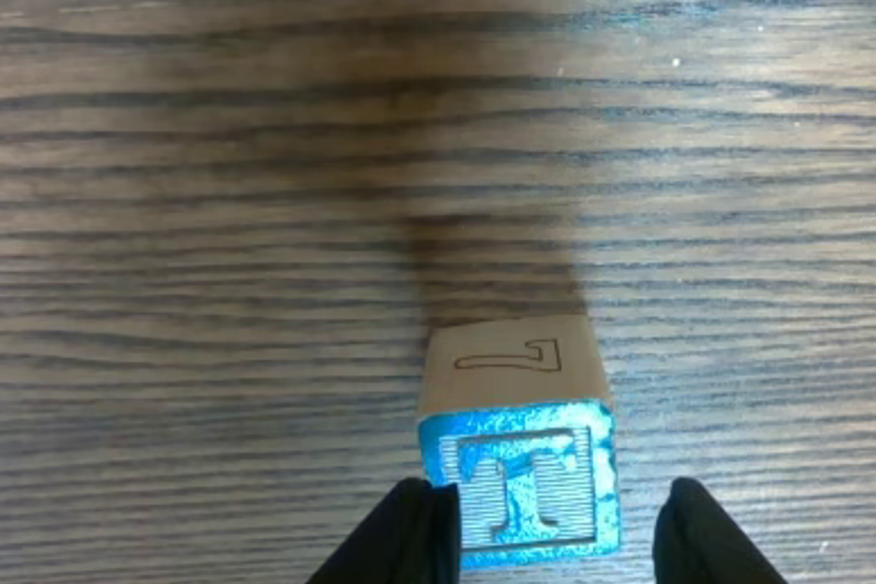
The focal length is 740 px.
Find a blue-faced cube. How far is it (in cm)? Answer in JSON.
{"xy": [517, 417], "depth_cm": 10.6}
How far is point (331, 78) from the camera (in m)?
0.12
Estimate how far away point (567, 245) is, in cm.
13.2
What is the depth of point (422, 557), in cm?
8.3
